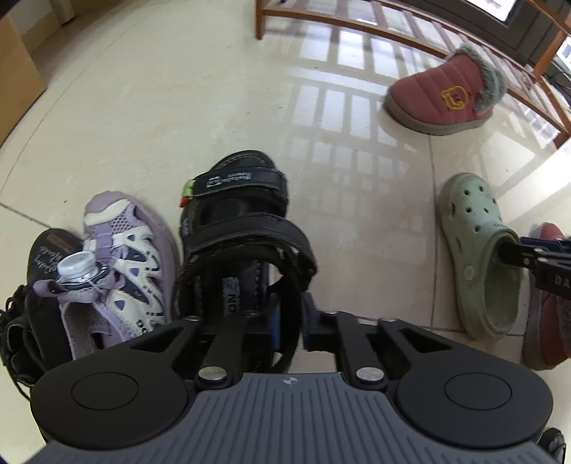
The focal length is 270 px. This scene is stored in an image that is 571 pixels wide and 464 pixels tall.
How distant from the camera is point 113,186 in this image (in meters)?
0.232

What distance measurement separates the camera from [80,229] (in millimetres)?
212

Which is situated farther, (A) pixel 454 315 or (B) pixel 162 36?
(B) pixel 162 36

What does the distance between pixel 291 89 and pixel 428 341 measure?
314 millimetres

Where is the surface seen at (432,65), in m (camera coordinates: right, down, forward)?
(0.253, -0.309, 0.371)

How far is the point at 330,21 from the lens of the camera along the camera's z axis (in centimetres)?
30.9

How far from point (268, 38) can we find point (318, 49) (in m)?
0.085

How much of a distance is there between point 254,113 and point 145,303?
226mm

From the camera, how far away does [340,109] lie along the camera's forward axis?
29.2 cm

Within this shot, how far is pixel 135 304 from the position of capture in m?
0.148

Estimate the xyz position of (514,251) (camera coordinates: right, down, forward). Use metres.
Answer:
(0.192, 0.015, 0.174)

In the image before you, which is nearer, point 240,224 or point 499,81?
point 240,224

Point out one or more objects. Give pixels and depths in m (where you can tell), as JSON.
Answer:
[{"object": "purple-and-white sneaker", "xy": [132, 250], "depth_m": 0.172}, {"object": "black sandal", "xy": [242, 214]}, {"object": "cardboard box", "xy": [18, 71]}, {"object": "black lace-up shoe", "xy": [46, 256]}, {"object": "clog", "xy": [474, 228], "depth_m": 0.200}]

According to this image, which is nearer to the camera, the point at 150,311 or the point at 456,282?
the point at 150,311

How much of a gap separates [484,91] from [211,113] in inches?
13.18

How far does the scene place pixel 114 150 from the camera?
24.9 cm

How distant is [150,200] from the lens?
9.05 inches

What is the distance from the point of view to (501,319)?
19.2 centimetres
